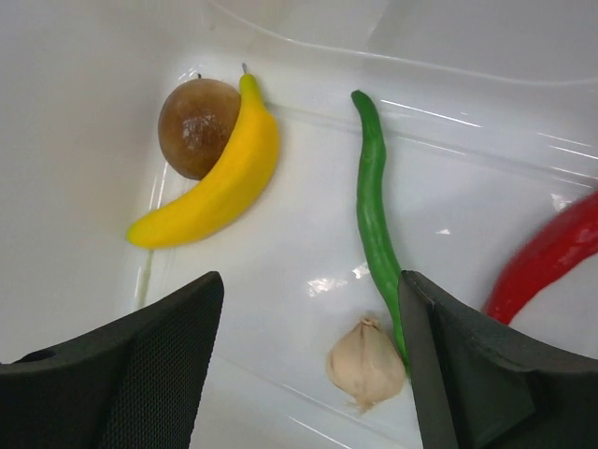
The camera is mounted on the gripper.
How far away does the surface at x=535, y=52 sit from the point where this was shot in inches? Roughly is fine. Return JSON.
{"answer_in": 9}

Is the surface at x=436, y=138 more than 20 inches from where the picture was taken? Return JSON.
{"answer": false}

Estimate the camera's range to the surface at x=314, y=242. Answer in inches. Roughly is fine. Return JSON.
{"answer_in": 11}

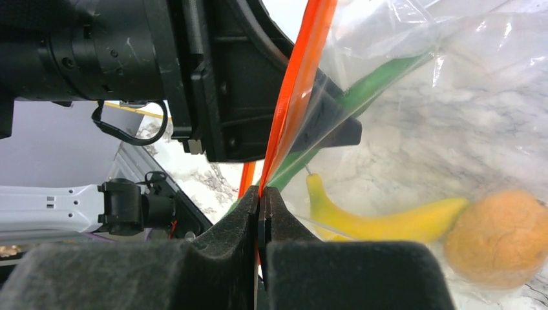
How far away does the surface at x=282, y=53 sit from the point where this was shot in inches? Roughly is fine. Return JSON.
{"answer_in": 5}

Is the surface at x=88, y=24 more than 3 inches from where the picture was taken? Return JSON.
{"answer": true}

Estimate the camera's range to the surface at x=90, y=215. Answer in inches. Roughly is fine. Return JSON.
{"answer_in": 16}

